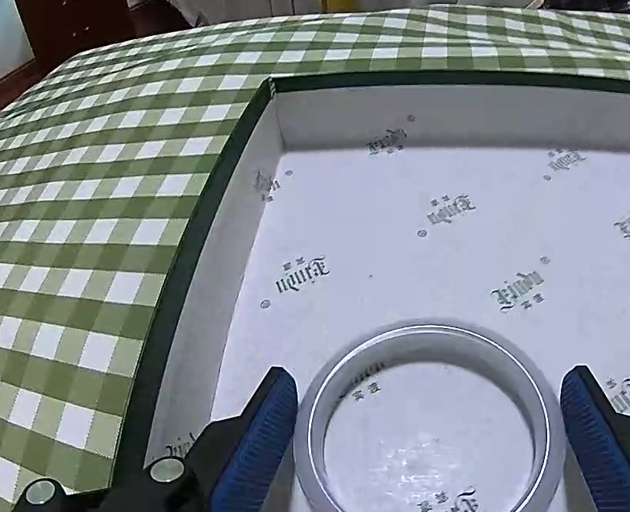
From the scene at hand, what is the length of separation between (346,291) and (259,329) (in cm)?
3.0

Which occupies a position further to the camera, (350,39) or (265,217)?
(350,39)

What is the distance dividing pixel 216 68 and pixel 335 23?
0.087 m

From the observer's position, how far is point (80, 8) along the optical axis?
4.941 ft

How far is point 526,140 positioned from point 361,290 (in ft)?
0.318

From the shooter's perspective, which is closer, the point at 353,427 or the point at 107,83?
the point at 353,427

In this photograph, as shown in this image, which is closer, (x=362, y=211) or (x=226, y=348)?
(x=226, y=348)

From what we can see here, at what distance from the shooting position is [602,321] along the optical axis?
0.401ft

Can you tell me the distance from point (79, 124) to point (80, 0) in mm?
1711

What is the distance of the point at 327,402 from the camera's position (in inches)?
4.85

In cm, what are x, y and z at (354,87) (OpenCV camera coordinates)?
(1.4, -6.6, 17.8)

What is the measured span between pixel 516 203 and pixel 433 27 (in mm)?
181

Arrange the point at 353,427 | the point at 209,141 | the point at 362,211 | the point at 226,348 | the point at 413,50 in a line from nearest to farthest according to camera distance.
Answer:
the point at 353,427 < the point at 226,348 < the point at 362,211 < the point at 209,141 < the point at 413,50

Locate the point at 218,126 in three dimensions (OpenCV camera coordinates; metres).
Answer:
(-0.051, -0.064, 0.230)

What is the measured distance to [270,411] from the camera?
0.101 meters

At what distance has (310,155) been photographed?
19.6cm

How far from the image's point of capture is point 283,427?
111 millimetres

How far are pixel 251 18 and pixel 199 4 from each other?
0.386 m

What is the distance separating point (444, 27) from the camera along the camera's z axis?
284mm

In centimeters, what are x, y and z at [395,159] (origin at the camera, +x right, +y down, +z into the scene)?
(3.2, -3.9, 18.5)

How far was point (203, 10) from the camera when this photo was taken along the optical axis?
3.398 ft

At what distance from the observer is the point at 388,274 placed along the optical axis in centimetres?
14.9

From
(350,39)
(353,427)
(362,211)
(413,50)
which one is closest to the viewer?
(353,427)
